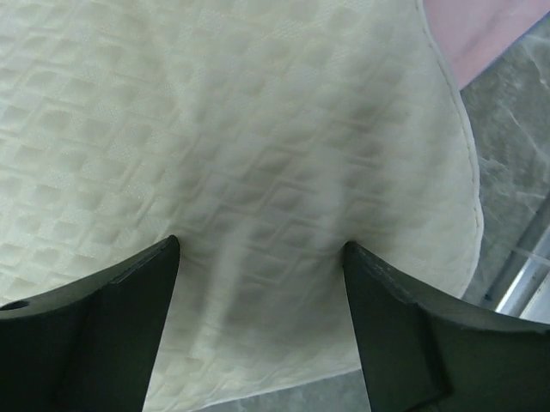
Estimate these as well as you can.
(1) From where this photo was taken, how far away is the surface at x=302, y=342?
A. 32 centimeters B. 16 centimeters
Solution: B
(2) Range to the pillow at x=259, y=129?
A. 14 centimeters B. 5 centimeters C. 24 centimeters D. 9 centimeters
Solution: A
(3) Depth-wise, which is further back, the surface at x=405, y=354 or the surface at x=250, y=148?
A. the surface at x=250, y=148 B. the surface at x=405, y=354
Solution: A
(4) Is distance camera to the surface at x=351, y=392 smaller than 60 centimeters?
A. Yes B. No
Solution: A
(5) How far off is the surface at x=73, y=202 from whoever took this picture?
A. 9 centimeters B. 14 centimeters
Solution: B
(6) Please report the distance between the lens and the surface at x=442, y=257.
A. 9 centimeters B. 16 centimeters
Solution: B
